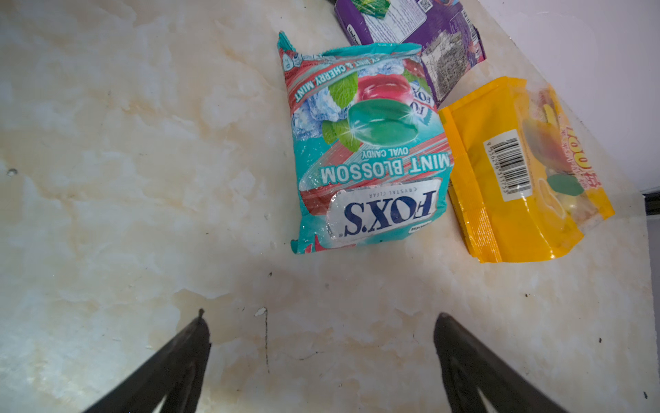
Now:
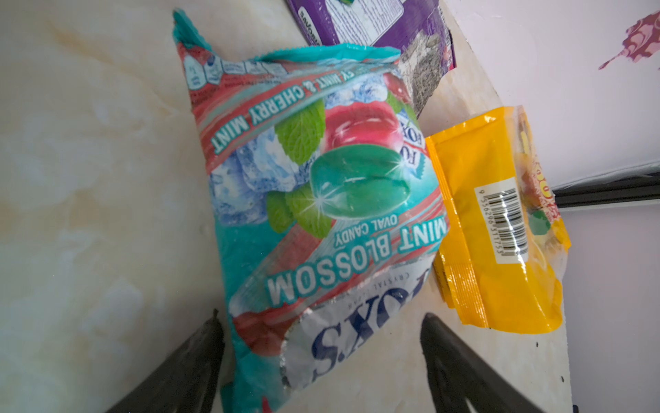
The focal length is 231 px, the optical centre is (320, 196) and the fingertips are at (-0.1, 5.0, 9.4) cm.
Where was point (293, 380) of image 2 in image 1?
[333, 229]
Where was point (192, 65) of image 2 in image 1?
[287, 58]
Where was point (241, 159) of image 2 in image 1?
[309, 103]
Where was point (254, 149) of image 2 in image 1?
[316, 98]
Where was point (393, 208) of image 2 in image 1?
[405, 142]
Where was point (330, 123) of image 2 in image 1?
[361, 85]
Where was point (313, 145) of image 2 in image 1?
[350, 97]
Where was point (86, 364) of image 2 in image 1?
[231, 204]
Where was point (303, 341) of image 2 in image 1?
[339, 206]
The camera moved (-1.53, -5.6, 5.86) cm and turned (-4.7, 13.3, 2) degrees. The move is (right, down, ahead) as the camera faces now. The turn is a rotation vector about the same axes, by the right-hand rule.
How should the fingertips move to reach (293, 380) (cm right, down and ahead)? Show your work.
Same point in image 1: (333, 229)
Lens distortion: small
Corrected for the turn = (333, 229) rotated by (4.7, -13.3, -2) degrees = (280, 211)
Parallax in y = 211 - 380 = -169 px
Pixels from centre = 211 - 196 = 15 px
Depth = (focal length * move down - pixels from centre * move ahead) / parallax = (231 * (-5.6) - 15 * 5.86) / (-169) = (-1293.6 - 87.9) / (-169) = -1381.5 / (-169) = 8.2 cm
Right of the camera: about -1.0 cm
Down from the camera: about 6.1 cm
From the fingertips = (right, down, depth) - fingertips = (-1.0, 6.1, 8.2) - (-0.1, 5.0, 9.4) = (-0.9, 1.1, -1.2) cm
Would the fingertips close on that exact spot? yes
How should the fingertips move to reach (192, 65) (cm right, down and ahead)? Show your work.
Same point in image 1: (287, 58)
Lens distortion: small, but non-square pixels can throw off triangulation
Depth: about 8.5 cm
Right of the camera: about -4.7 cm
Down from the camera: about -4.5 cm
From the fingertips = (right, down, depth) - fingertips = (-4.7, -4.5, 8.5) - (-0.1, 5.0, 9.4) = (-4.6, -9.5, -0.9) cm
Would the fingertips close on that exact spot? no
